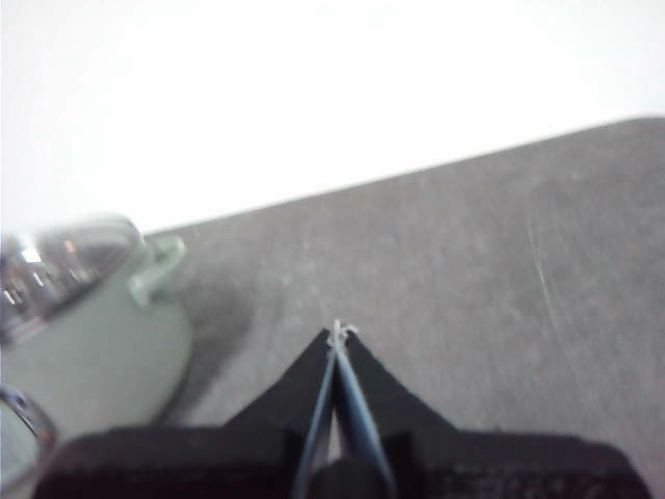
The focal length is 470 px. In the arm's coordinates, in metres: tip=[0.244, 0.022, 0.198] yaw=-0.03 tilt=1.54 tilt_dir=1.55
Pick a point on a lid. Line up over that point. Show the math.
Lid: pixel (52, 265)
Spot straight below the gripper: below the picture
Offset right in the picture ≈ -0.296 m
Offset up in the picture ≈ 0.296 m
Picture right, in the arm's axes = (cos(yaw), sin(yaw)) = (cos(-0.03), sin(-0.03)) = (1.000, -0.030)
Picture up, in the arm's axes = (-sin(yaw), cos(yaw)) = (0.030, 1.000)
Move = offset right × picture right + offset up × picture up = -0.296 × (1.000, -0.030) + 0.296 × (0.030, 1.000) = (-0.287, 0.305) m
Goal = tip + move = (0.244, 0.022) + (-0.287, 0.305) = (-0.043, 0.327) m
Length of the move = √((-0.287)² + 0.305²) = 0.419 m
Lined up already (within 0.02 m)? 0.419 ≥ 0.02, so no
